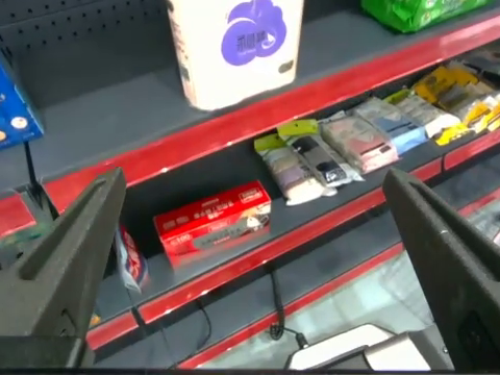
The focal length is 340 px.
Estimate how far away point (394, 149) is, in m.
0.919
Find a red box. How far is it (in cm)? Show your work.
Position in the image: (211, 223)
Edge pixels: (162, 242), (270, 204)
Apparent size = sqrt((270 - 162)^2 + (242 - 204)^2) = 114 px
Physical size ≈ 23.2 cm
Depth = focal length * physical size / apparent size = 340 * 23.2 / 114 = 69.2 cm
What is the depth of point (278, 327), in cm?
110.3
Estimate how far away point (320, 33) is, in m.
0.536
